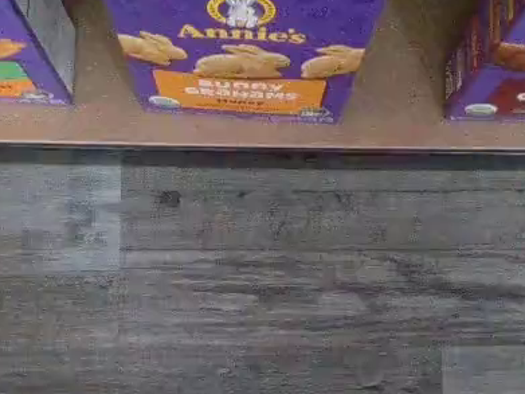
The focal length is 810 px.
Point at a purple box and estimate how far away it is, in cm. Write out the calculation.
Pixel: (255, 34)
Edge pixels: (118, 37), (369, 37)
Size in the image = 369 − 118 = 251 px
Real size ≈ 13.6 cm
Distance from the camera = focal length × real size / size in the image = 810 × 13.6 / 251 = 43.9 cm
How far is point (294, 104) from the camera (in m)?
0.534
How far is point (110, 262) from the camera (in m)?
0.624
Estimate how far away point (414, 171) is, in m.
0.642
